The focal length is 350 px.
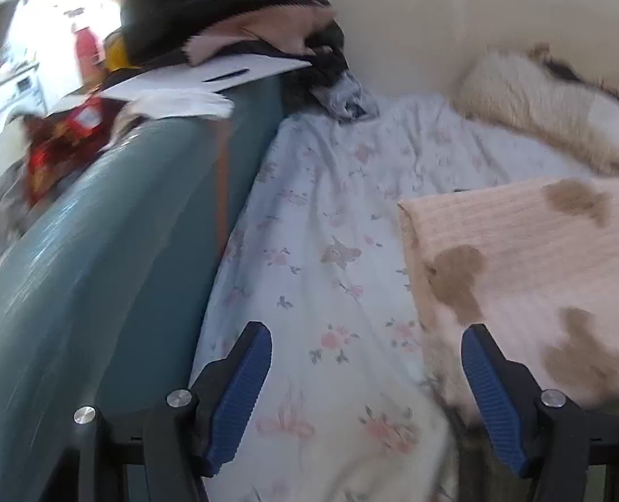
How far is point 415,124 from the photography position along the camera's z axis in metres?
0.79

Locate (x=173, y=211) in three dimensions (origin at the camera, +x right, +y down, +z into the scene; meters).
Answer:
(-0.122, -0.034, 0.294)

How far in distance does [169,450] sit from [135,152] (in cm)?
27.5

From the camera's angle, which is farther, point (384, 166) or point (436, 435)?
point (384, 166)

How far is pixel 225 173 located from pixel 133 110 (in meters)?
0.15

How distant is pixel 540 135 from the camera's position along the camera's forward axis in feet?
2.27

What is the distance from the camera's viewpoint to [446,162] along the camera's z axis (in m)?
0.64

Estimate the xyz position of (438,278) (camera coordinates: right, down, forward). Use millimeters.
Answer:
(61, 13, 158)

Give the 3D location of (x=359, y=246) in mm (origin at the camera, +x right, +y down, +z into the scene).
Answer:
(67, -6, 466)

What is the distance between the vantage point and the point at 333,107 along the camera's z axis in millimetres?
810

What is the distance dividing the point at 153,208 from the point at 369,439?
26.3cm

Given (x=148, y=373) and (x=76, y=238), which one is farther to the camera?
(x=148, y=373)

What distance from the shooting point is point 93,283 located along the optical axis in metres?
0.19

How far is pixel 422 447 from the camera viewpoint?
258 millimetres

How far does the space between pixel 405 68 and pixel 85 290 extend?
111.8cm

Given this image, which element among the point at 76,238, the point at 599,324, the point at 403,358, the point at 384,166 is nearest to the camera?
the point at 599,324

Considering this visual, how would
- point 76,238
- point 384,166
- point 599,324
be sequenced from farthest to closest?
point 384,166 → point 76,238 → point 599,324

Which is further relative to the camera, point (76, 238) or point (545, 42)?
point (545, 42)

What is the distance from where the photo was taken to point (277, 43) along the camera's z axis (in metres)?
0.60

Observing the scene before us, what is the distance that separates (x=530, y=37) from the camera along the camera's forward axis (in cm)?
84.8

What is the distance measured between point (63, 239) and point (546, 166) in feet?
2.67

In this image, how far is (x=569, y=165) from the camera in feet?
2.03
